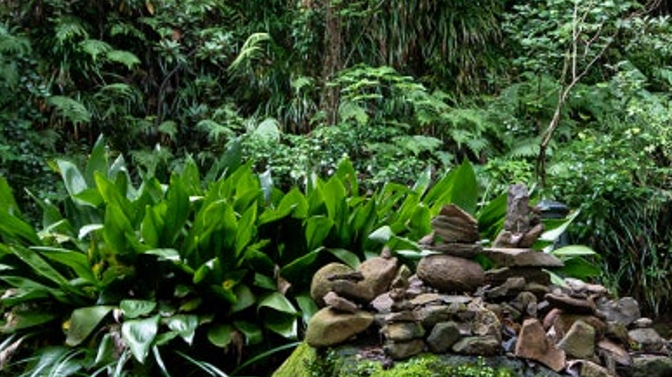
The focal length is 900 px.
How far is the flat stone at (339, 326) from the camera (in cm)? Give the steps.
Opposite edges: (307, 324), (370, 328)
Physical span ≈ 17.8 cm
Span in pixels = √((370 - 307)² + (328 - 324)²) = 63 px
Depth = focal length × physical span / span in pixels = 900 × 17.8 / 63 = 254.3 cm
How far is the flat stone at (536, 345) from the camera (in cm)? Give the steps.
Opposite edges: (514, 339), (566, 360)
Physical span ≈ 14.8 cm
Span in pixels = √((566 - 514)² + (360 - 339)²) = 56 px
Depth = focal length × physical span / span in pixels = 900 × 14.8 / 56 = 237.9 cm
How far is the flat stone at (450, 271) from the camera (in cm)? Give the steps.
Opposite edges: (415, 269), (485, 279)
Physical span ≈ 20.4 cm
Span in pixels = √((485 - 415)² + (279 - 269)²) = 71 px
Depth = focal length × physical span / span in pixels = 900 × 20.4 / 71 = 258.6 cm
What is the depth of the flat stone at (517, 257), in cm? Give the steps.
Opposite edges: (484, 257), (561, 259)
Physical span ≈ 22.6 cm
Span in pixels = √((561 - 484)² + (259 - 257)²) = 77 px
Depth = focal length × physical span / span in pixels = 900 × 22.6 / 77 = 264.2 cm
